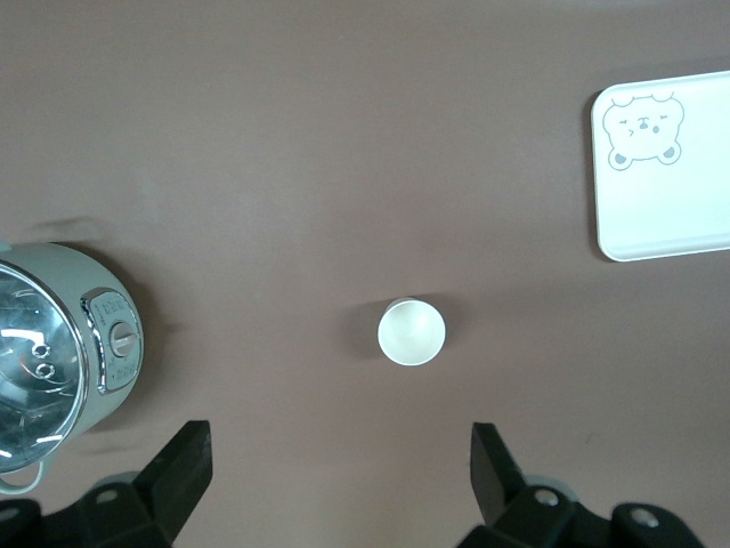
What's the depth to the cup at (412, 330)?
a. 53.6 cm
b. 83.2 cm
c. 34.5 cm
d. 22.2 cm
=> a
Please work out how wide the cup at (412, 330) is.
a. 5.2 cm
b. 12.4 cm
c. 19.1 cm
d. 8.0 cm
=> d
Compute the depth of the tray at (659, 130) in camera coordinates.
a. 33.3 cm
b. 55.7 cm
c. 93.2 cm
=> b
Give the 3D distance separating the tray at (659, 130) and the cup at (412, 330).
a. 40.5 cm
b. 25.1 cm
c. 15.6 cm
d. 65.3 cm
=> a
